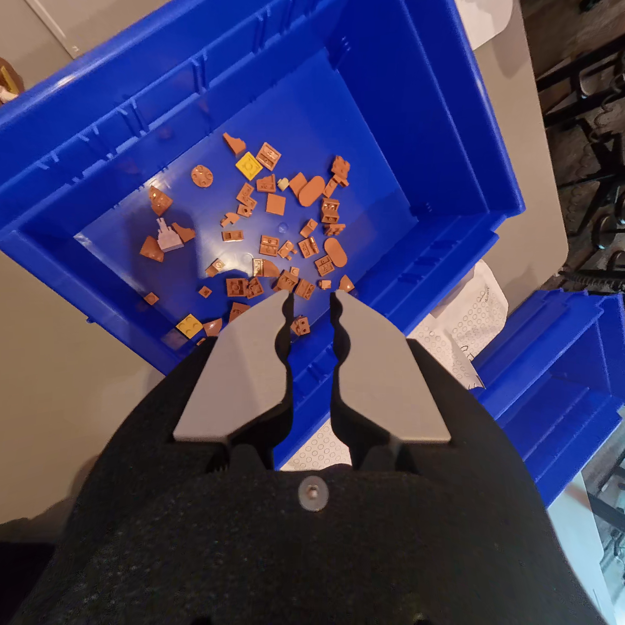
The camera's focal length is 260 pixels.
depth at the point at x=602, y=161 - 148.7 centimeters.
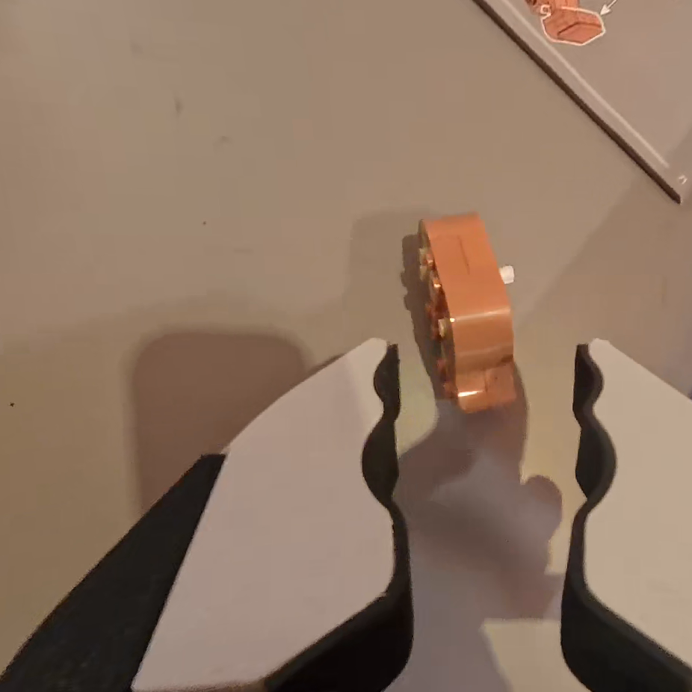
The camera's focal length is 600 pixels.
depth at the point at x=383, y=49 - 20.3 centimeters.
